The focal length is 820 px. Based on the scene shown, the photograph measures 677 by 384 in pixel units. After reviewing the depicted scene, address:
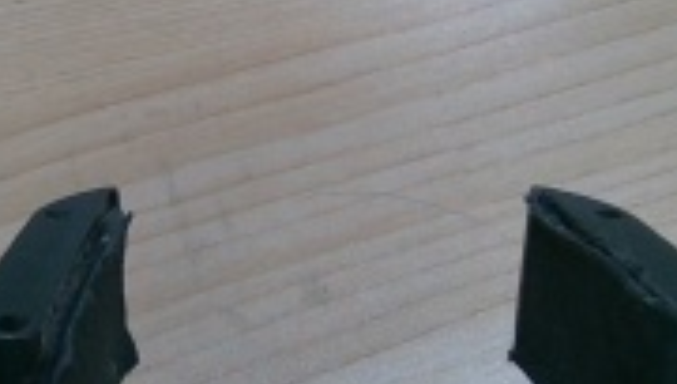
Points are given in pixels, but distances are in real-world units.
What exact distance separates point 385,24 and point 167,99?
0.057 m

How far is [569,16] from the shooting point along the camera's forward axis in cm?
20.7

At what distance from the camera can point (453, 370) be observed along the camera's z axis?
151 mm

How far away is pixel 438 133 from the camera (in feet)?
0.598

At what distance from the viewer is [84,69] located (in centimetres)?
18.5

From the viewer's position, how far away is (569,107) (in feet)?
0.622

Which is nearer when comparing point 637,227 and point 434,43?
point 637,227

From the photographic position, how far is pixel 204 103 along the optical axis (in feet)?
0.599

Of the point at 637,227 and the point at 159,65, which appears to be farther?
the point at 159,65

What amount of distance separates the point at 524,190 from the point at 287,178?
0.049 meters

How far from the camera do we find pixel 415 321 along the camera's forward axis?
0.155 metres

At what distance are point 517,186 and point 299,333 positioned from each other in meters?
0.057

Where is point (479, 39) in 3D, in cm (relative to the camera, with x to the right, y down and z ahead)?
(3.3, -3.6, 20.0)

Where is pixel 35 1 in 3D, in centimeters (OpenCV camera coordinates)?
(-7.6, -4.8, 19.8)

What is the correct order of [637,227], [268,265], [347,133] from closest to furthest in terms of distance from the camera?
[637,227] → [268,265] → [347,133]

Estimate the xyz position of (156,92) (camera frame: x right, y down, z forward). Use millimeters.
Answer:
(-42, -23, 183)

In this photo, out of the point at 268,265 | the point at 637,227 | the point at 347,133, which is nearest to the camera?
the point at 637,227

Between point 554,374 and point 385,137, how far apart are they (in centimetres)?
9.0

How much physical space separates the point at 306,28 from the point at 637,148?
0.079 meters

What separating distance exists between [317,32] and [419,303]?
0.075 meters

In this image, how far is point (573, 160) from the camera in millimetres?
181

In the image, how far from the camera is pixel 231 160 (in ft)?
0.570

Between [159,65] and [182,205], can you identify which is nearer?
[182,205]
